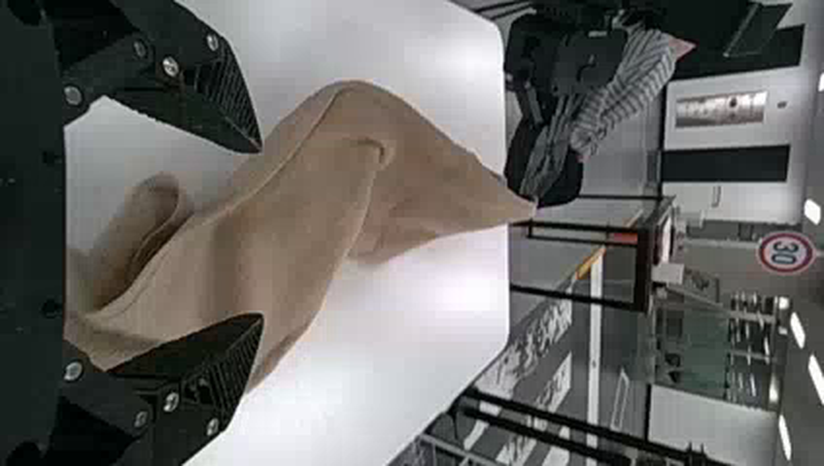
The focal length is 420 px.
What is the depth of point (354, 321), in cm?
48.2
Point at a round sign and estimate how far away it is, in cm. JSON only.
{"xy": [786, 255], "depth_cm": 441.1}
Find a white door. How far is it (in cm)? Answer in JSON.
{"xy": [716, 214], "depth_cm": 803.1}
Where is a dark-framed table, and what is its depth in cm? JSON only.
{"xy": [644, 266], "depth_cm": 162.5}
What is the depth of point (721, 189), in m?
7.96
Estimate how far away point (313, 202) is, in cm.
36.8
